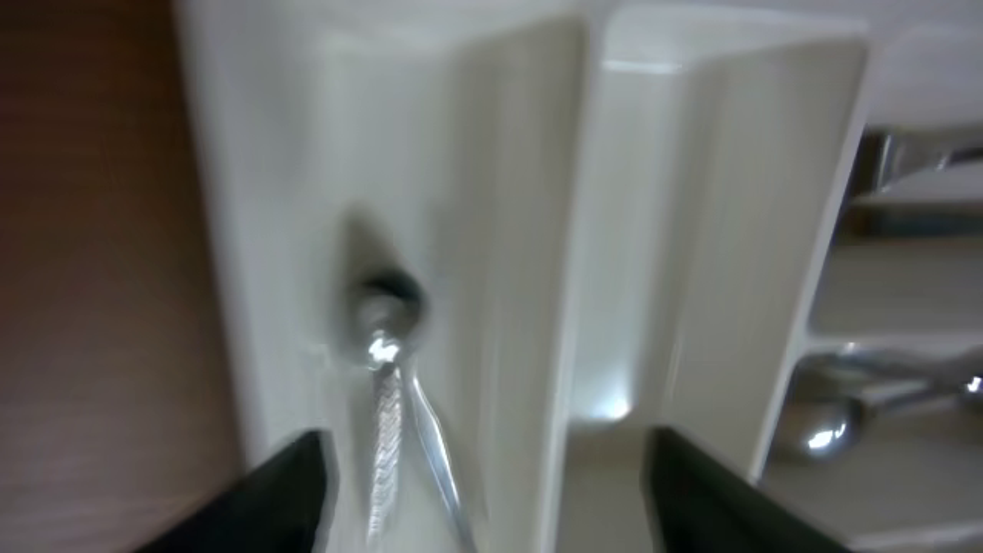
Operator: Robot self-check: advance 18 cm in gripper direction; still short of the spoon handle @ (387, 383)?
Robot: no
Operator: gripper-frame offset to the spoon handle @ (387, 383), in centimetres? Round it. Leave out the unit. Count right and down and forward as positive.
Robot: -4, 6, 9
